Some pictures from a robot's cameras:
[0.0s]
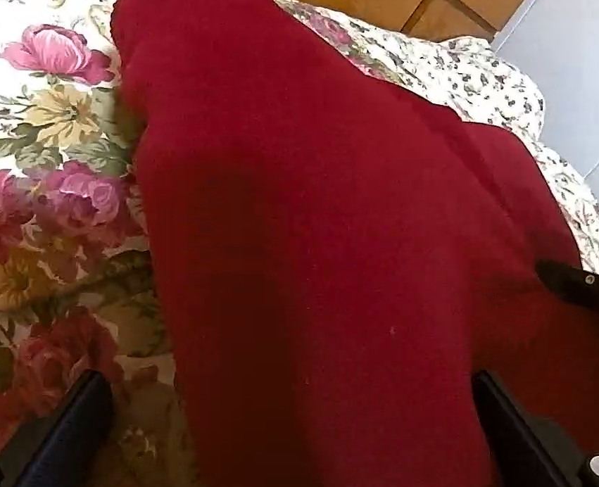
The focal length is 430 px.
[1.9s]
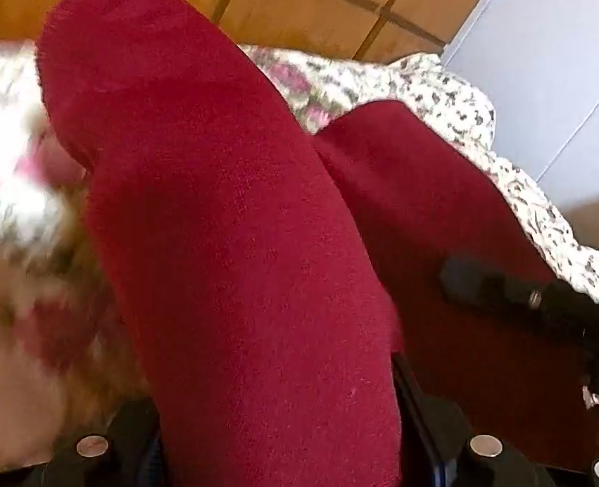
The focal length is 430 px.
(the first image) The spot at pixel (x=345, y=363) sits 9 cm from the camera.
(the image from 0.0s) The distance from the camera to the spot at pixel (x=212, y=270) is 10 cm.
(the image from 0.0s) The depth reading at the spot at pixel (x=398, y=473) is 8 cm.
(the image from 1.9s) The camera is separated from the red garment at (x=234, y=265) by 8 cm.
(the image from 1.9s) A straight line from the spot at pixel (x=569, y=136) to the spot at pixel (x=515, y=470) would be 115 cm long.
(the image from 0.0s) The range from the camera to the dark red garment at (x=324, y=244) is 10 cm.
